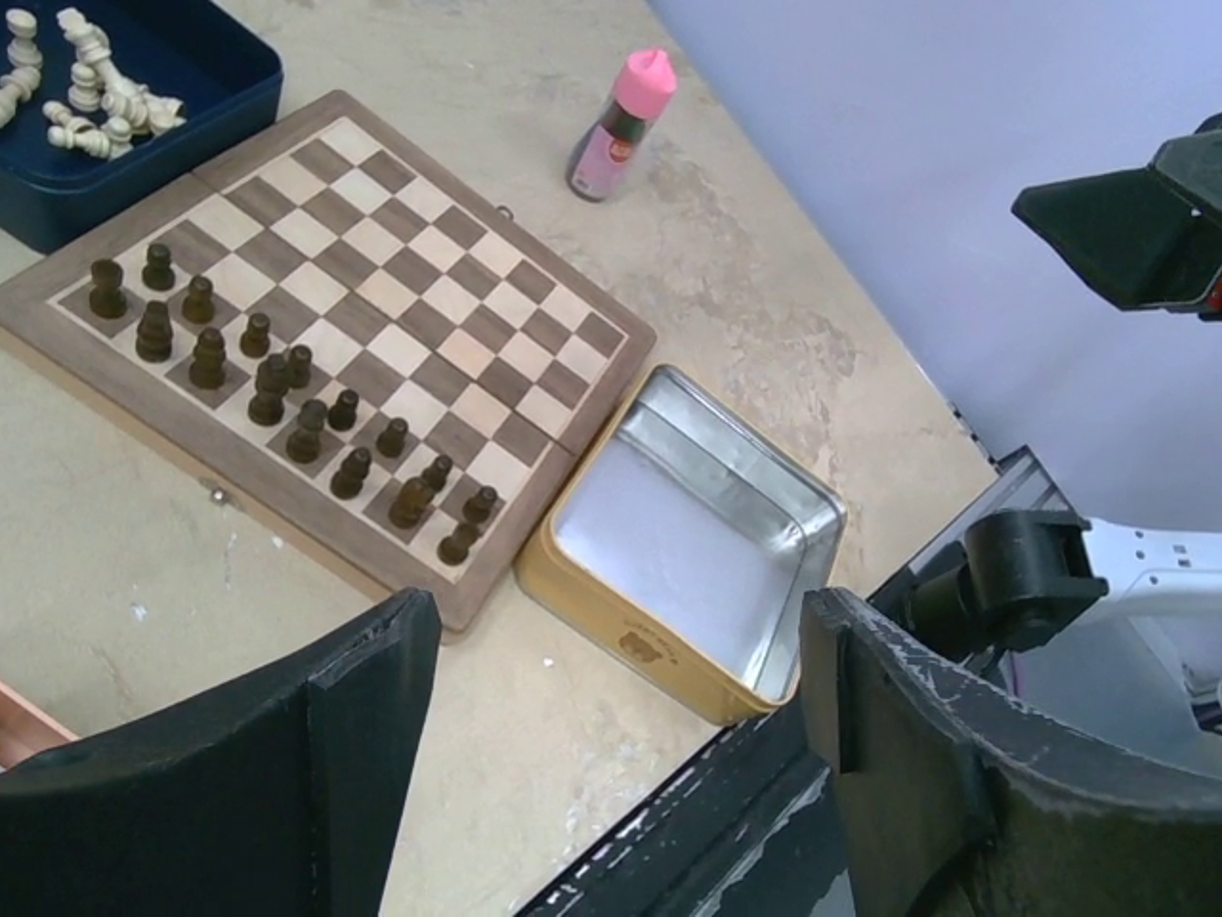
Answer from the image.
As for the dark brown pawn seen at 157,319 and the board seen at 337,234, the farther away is the board.
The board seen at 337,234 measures 29 centimetres across.
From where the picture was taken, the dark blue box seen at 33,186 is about 40 centimetres away.
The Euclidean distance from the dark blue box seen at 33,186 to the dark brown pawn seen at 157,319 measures 9 centimetres.
